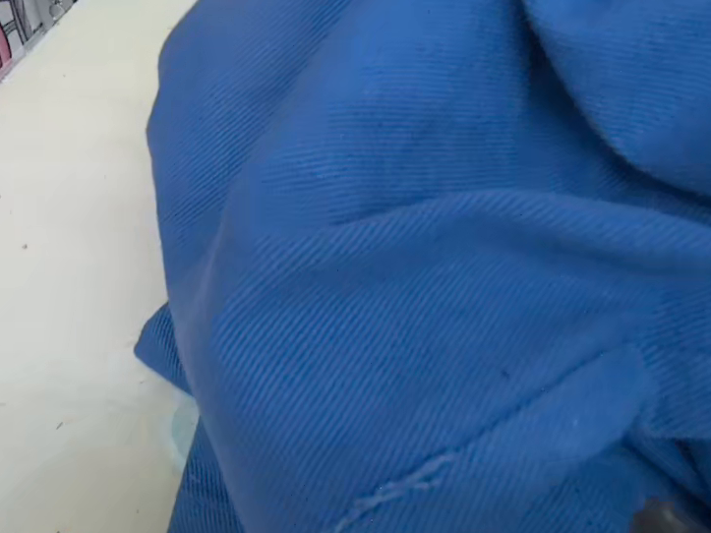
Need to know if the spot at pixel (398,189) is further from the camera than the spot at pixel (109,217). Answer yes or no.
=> no
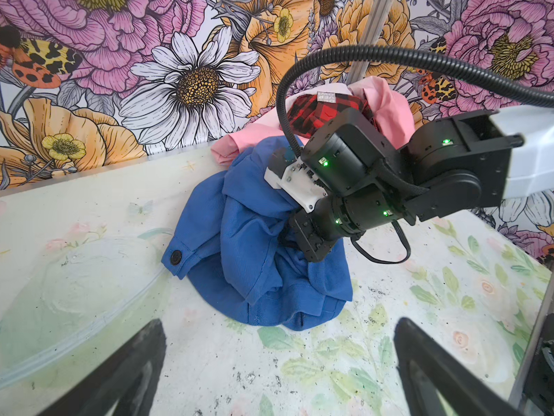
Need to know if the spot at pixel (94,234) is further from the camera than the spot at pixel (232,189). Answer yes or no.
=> yes
